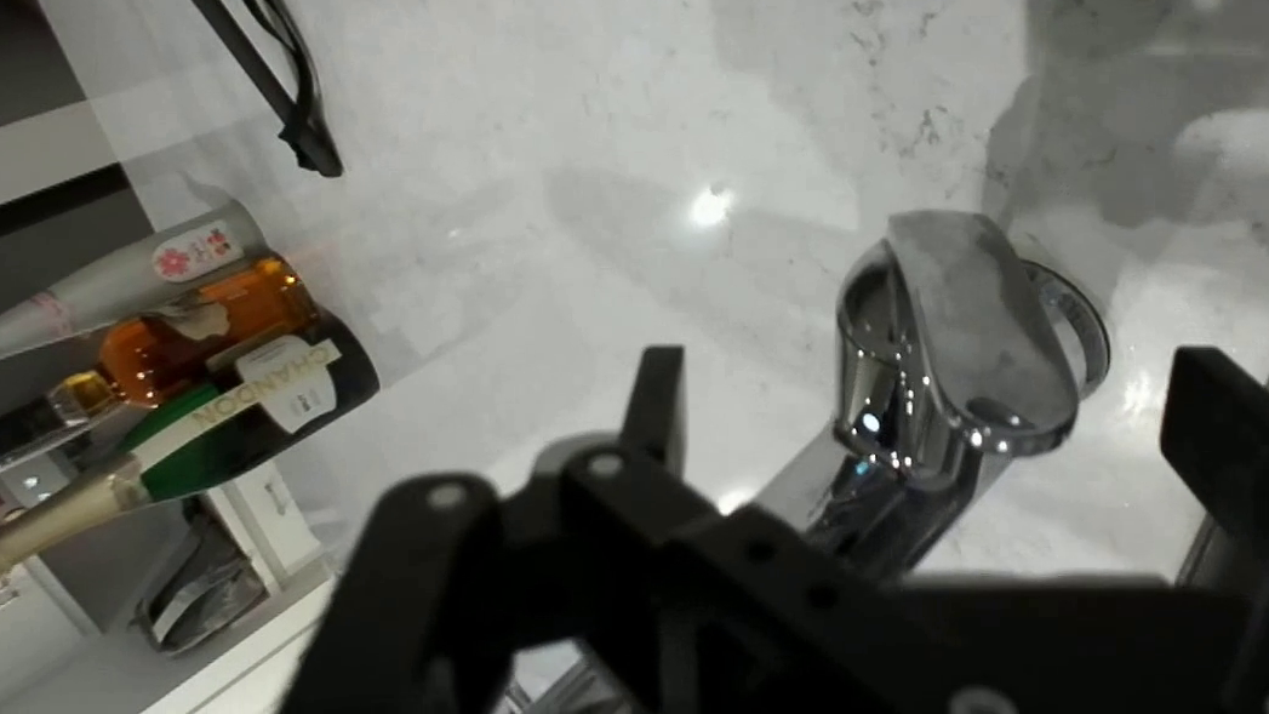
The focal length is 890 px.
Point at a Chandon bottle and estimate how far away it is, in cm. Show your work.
Location: (303, 378)
Opposite edges: (141, 423), (183, 496)
Span in the image = √((183 - 141)² + (496 - 423)²) = 84 px
Actual span ≈ 6.4 cm
Depth = focal length × actual span / span in the image = 890 × 6.4 / 84 = 67.8 cm
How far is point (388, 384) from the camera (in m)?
0.79
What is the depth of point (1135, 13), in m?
0.20
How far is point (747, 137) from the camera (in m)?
0.32
